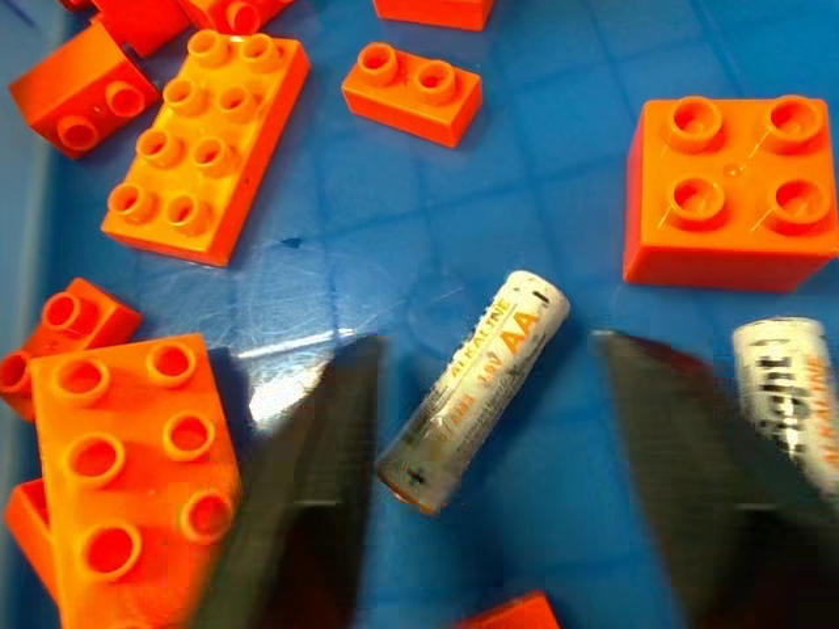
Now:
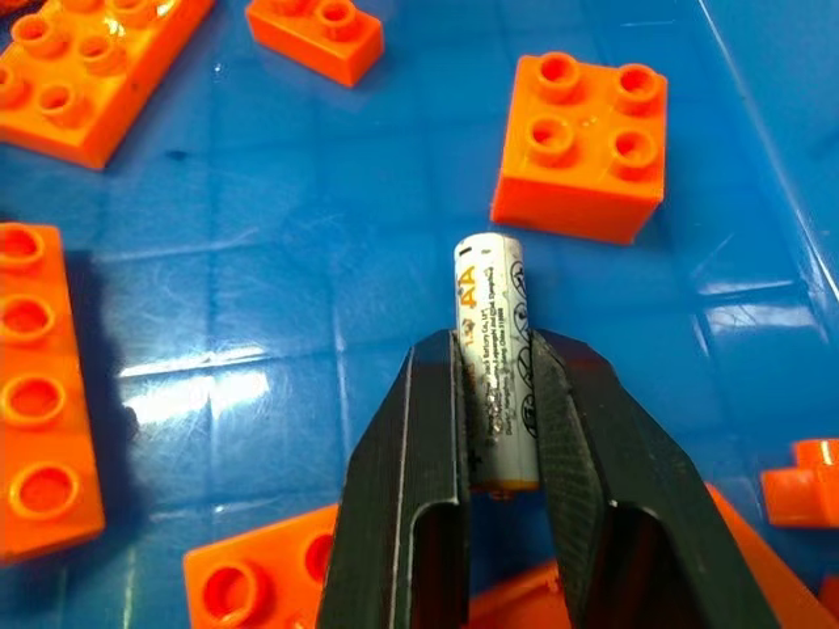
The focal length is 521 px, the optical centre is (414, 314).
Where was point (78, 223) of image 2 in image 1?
[211, 322]
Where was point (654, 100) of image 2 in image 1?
[818, 135]
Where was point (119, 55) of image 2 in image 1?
[231, 155]
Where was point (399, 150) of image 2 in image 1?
[513, 210]
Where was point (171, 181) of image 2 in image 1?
[290, 270]
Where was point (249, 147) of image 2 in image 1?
[361, 225]
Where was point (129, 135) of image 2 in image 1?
[245, 227]
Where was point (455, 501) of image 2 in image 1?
on the gripper
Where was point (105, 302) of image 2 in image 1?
[247, 400]
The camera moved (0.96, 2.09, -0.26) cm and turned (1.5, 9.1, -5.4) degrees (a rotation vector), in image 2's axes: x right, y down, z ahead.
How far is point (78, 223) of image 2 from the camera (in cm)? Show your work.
In image 1: (211, 322)
Lens distortion: small
With the camera's turn undone = (211, 322) rotated by (-1.5, -9.1, 5.4) degrees = (108, 312)
Disparity in y = 312 - 223 = 89 px
Pixels from centre = 312 - 314 = -2 px
Depth = (focal length * move down - pixels from centre * move ahead) / disparity = (521 * 2.09 - (-2) * (-0.26)) / 89 = (1088.89 - 0.52) / 89 = 1088.37 / 89 = 12.2 cm
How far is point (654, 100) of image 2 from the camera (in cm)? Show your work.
In image 1: (818, 135)
Lens distortion: small
With the camera's turn undone = (818, 135) rotated by (-1.5, -9.1, 5.4) degrees = (709, 198)
Disparity in y = 198 - 100 = 98 px
Pixels from centre = 198 - 314 = -116 px
Depth = (focal length * move down - pixels from centre * move ahead) / disparity = (521 * 2.09 - (-116) * (-0.26)) / 98 = (1088.89 - 30.16) / 98 = 1058.73 / 98 = 10.8 cm
